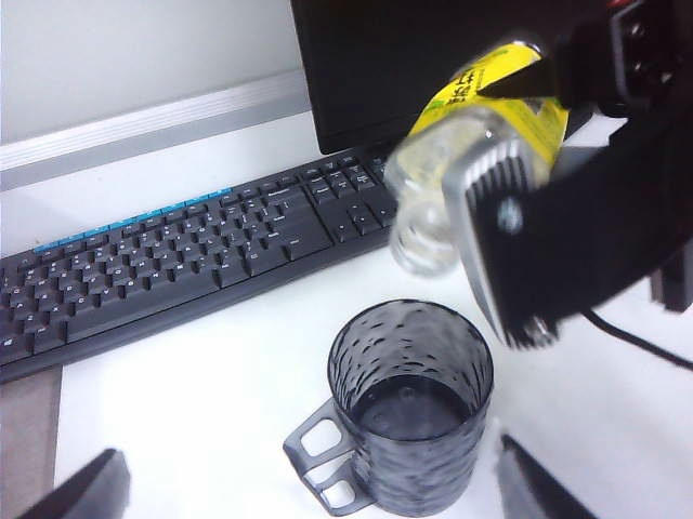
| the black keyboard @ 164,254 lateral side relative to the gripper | left |
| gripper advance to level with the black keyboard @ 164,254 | 30.0 cm |
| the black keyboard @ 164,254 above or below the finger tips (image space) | above |
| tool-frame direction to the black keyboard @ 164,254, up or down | down |
